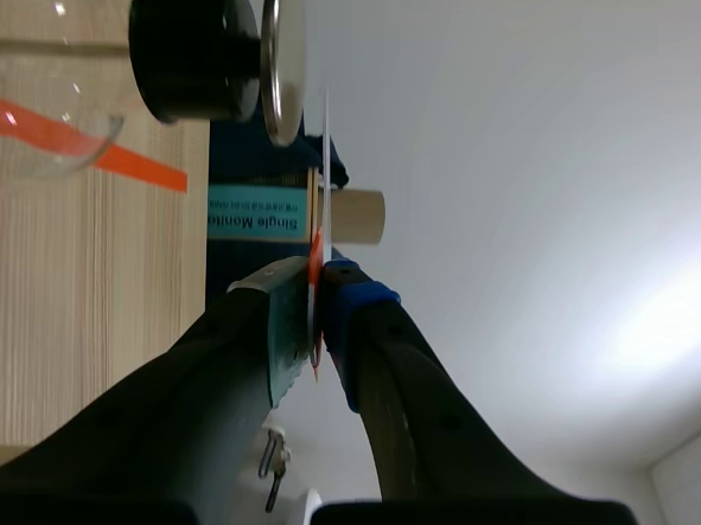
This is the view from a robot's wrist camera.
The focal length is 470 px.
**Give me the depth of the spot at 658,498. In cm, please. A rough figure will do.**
212 centimeters.

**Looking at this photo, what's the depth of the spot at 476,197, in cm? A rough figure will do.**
111 centimeters.

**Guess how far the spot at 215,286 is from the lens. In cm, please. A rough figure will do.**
56 centimeters.

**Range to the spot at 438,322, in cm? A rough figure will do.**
149 centimeters.

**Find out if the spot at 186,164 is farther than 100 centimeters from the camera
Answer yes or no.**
No.

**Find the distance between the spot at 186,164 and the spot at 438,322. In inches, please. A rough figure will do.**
46 inches.

